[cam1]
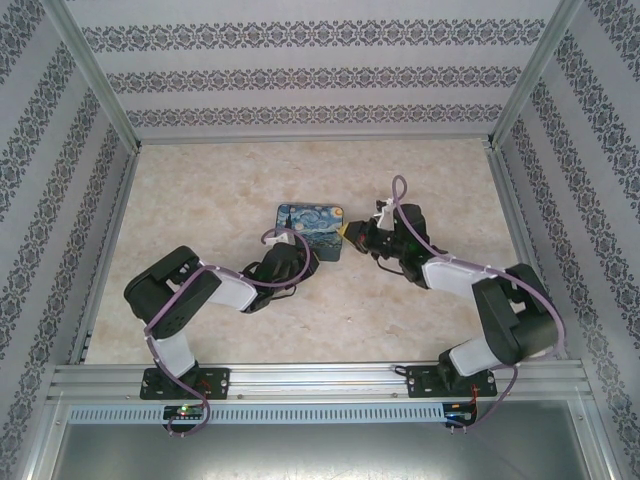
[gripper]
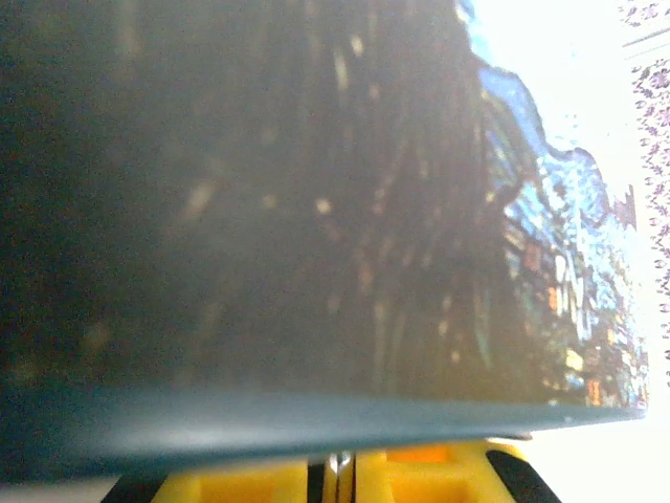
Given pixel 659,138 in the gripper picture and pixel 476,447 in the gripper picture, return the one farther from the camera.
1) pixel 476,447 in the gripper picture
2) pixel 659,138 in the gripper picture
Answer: 2
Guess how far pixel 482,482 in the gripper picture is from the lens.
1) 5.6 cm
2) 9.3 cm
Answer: 1
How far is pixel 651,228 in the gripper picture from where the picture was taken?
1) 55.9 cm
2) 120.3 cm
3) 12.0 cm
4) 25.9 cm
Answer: 1
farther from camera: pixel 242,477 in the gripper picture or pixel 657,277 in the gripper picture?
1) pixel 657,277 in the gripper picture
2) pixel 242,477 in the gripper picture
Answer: 1
